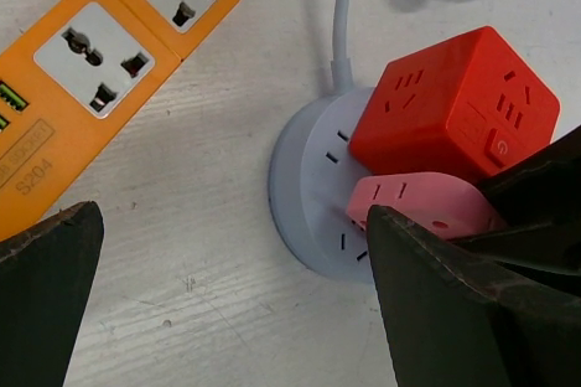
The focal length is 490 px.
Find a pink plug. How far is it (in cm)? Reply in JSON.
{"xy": [436, 200], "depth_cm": 17.8}
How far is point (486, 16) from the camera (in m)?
0.34
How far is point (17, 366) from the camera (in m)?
0.10
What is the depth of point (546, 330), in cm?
5.9
